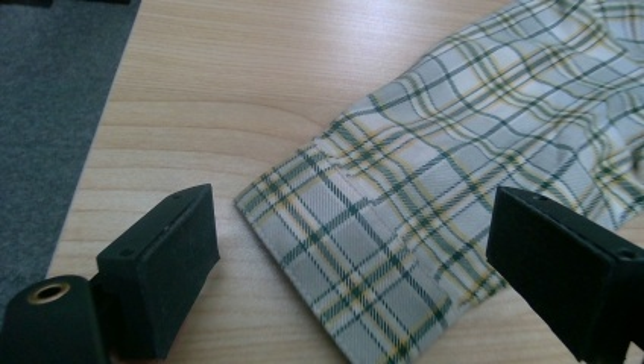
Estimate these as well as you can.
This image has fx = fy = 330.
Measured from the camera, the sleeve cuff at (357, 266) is 102 millimetres away.
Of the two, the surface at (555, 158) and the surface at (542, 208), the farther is the surface at (555, 158).
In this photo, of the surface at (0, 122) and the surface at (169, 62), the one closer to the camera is the surface at (169, 62).
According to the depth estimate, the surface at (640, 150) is 153 millimetres from the camera.
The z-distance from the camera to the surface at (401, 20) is 176 millimetres.
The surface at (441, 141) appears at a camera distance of 141 millimetres.
